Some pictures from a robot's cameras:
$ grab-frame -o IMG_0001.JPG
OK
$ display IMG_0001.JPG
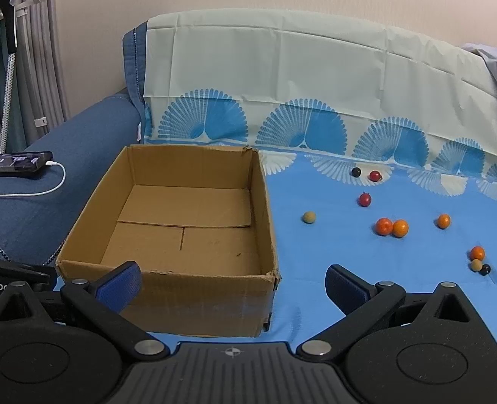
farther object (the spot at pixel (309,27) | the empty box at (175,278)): spot at pixel (309,27)
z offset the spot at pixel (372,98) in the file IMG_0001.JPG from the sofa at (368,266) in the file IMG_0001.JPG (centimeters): 25
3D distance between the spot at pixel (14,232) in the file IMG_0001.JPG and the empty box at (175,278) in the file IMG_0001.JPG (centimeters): 29
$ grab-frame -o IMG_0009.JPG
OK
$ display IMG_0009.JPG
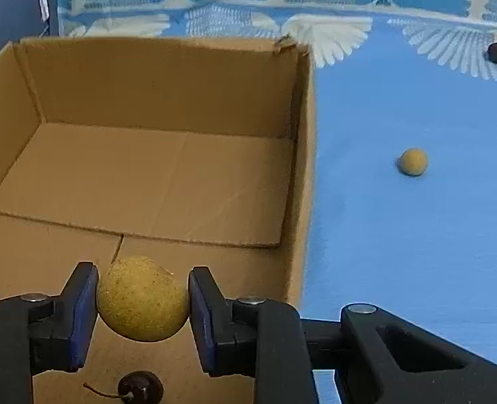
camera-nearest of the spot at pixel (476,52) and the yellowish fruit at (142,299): yellowish fruit at (142,299)
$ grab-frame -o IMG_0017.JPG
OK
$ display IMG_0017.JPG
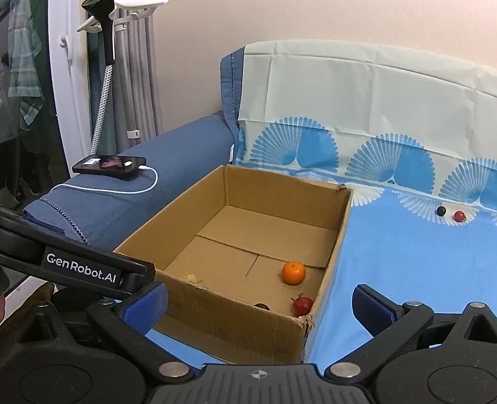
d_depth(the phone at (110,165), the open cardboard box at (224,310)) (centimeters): 23
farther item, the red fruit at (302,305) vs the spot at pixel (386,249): spot at pixel (386,249)
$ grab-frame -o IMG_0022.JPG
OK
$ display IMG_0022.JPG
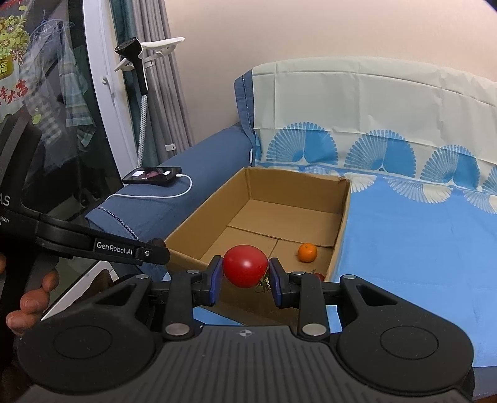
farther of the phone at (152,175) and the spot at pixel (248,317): phone at (152,175)
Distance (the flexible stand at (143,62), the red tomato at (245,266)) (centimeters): 98
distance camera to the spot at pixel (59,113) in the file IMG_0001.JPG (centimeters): 97
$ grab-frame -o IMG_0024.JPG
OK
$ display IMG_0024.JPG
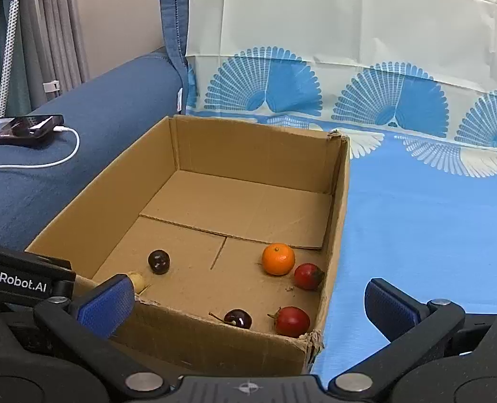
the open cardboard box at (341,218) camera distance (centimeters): 34
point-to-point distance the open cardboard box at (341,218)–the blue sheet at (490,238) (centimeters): 33
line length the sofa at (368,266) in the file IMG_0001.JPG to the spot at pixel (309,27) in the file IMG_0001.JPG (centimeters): 65
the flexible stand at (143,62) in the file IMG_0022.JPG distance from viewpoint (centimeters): 75
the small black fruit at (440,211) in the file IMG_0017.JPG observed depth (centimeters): 66
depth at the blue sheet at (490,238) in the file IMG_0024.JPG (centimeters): 47
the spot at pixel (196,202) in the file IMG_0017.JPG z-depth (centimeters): 56
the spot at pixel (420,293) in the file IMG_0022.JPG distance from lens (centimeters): 34
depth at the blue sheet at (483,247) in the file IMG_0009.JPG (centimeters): 40
